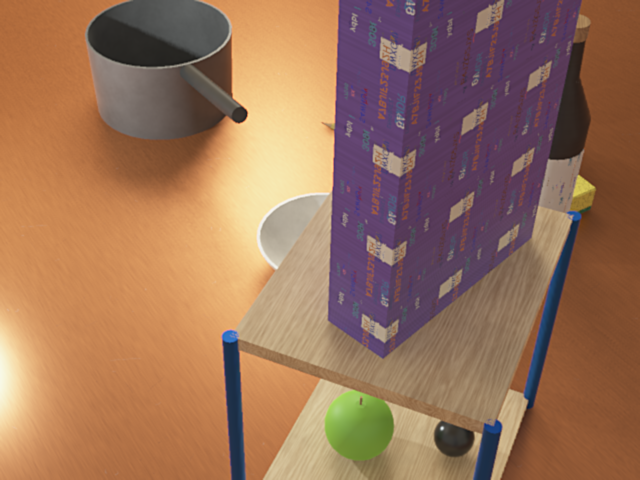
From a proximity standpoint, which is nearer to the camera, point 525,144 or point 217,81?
point 525,144

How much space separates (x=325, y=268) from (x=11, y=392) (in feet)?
1.36

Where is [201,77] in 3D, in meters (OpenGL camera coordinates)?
(-0.150, 0.206, -1.259)

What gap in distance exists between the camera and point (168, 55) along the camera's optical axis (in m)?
1.50

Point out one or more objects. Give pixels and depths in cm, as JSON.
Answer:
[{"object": "ball", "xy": [453, 439], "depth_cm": 93.6}]

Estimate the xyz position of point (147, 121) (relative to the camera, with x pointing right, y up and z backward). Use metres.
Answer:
(-0.234, 0.161, -1.349)

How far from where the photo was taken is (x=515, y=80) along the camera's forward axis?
0.68 m

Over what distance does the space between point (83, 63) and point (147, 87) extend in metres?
0.25

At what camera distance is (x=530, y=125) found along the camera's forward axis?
0.73 meters

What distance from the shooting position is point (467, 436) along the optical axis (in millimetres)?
939

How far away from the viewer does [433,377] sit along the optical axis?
2.363 feet

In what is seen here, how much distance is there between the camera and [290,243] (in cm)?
120.1

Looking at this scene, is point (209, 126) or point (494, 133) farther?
point (209, 126)

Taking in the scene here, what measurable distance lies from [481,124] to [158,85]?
727 millimetres

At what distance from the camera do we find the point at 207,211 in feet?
4.12

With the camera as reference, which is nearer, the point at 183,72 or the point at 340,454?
the point at 340,454

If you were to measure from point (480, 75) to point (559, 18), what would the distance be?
0.292 ft

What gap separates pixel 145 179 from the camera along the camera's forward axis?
1.30 metres
